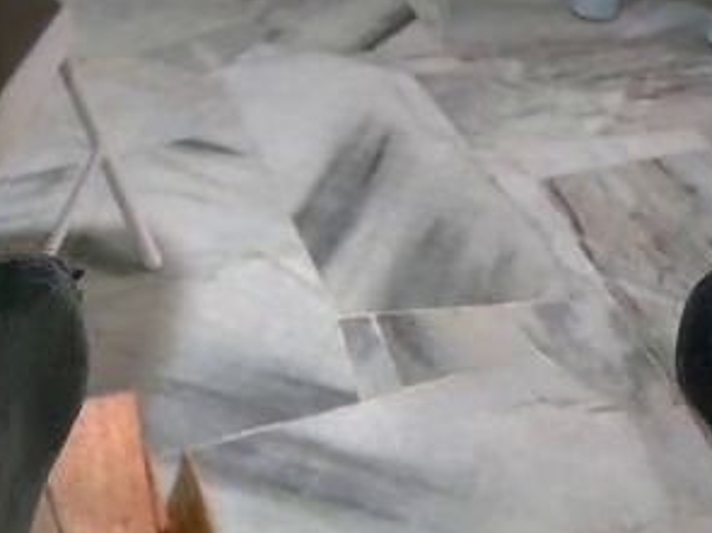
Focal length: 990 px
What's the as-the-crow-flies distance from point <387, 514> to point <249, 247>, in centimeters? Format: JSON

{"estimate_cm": 44.9}

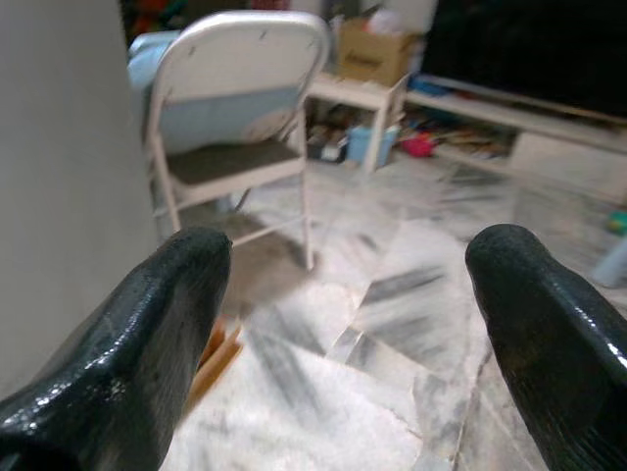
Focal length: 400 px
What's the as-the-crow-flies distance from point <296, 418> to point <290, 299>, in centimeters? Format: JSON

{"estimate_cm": 36.6}

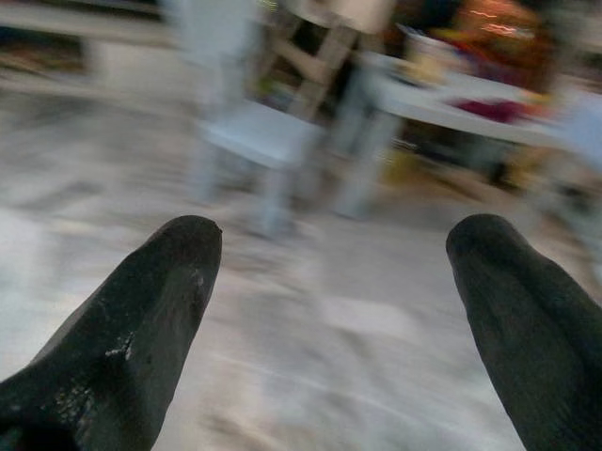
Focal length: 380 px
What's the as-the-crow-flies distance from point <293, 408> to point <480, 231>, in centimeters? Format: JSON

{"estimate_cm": 86.6}

